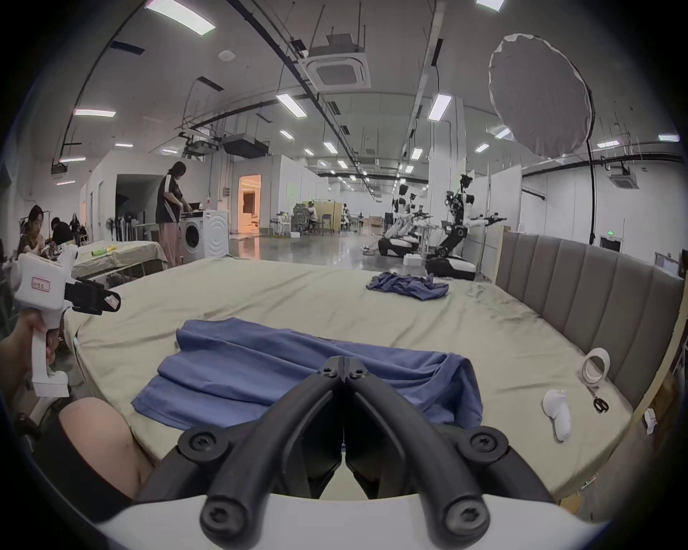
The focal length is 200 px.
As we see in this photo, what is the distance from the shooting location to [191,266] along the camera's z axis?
3.388ft

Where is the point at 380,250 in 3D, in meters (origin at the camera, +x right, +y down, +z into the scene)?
(0.783, -0.529, 4.315)

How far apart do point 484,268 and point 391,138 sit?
6.947 m

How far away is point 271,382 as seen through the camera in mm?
311

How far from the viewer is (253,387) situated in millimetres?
291

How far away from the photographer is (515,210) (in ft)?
6.471

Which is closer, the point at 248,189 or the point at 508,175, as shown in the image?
the point at 508,175

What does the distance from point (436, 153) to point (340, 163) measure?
3909 mm

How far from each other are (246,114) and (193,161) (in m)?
2.743

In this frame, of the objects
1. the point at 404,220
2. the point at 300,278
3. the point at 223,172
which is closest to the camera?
the point at 300,278

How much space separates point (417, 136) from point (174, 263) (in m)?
7.943

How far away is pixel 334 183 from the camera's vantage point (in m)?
7.758

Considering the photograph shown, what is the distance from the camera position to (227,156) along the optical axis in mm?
6410

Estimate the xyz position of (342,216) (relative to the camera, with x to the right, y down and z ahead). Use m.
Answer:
(-0.071, -2.264, 7.573)

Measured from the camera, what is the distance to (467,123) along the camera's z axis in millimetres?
5037

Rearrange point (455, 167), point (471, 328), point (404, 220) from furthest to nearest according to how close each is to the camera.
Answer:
point (455, 167) → point (404, 220) → point (471, 328)

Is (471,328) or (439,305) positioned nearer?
(471,328)

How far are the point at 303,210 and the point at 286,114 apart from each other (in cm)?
395.8

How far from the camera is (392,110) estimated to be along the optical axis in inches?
224.50

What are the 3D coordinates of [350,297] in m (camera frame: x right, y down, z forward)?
(0.024, 0.083, 0.779)

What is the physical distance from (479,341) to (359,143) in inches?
355.10

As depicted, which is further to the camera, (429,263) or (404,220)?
(404,220)

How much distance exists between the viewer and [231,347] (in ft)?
1.159
